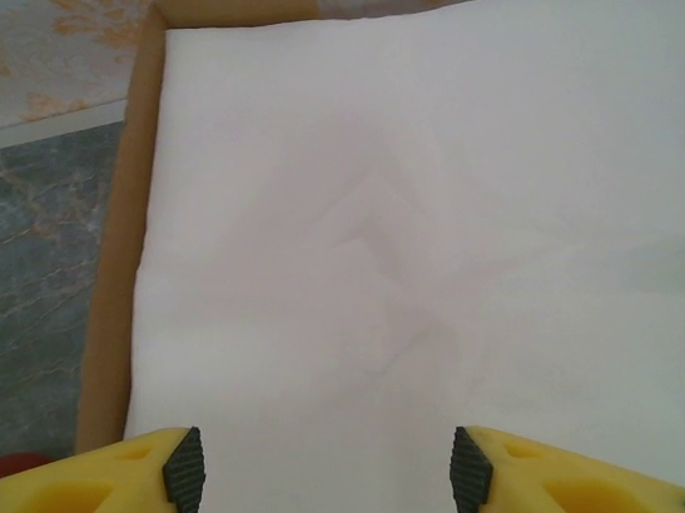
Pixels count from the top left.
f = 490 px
The camera sees point (x=509, y=288) at a depth of 14.9 cm.
Of the two, point (x=150, y=177) and point (x=148, y=478), the one nearest the camera is point (x=148, y=478).
The range from the camera to point (x=232, y=453) is 14.9 cm.
Point (x=46, y=16) sits 21.2 cm from the camera.
Along the camera's viewing axis, point (x=426, y=303) is 15.3 cm out.
Point (x=14, y=342) appears at a camera distance of 22.3 cm.
Between point (x=426, y=303) and point (x=150, y=177), the distance is 11.0 cm.
Taking depth into account, point (x=232, y=453) and point (x=148, y=478) are 8.5 cm apart.
